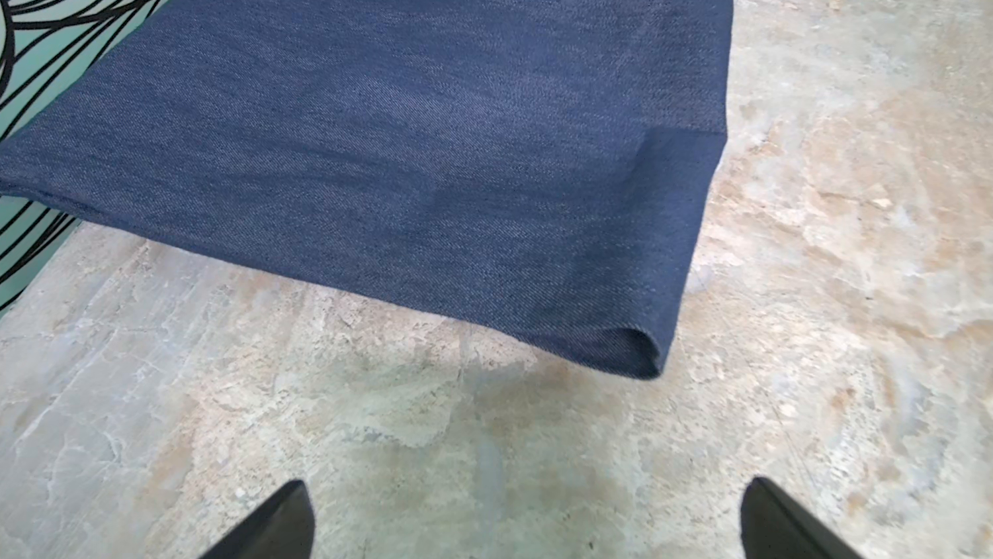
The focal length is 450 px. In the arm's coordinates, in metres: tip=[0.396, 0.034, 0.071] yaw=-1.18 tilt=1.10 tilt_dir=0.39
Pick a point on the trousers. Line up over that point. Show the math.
Trousers: at (396, 122)
Going straight down, the gripper lands at: (530, 522)
Error right in the image ≈ -0.066 m
Error up in the image ≈ 0.160 m
Image right, in the arm's axes = (cos(yaw), sin(yaw)) = (cos(-1.18), sin(-1.18)) = (0.381, -0.925)
Image up, in the arm's axes = (-sin(yaw), cos(yaw)) = (0.925, 0.381)
Move = error right × image right + error up × image up = -0.066 × (0.381, -0.925) + 0.160 × (0.925, 0.381) = (0.123, 0.122) m
Goal = tip + move = (0.396, 0.034) + (0.123, 0.122) = (0.519, 0.156) m
Distance to move = √(0.123² + 0.122²) = 0.173 m
Lined up before the move (within 0.02 m)? 0.173 ≥ 0.02, so no
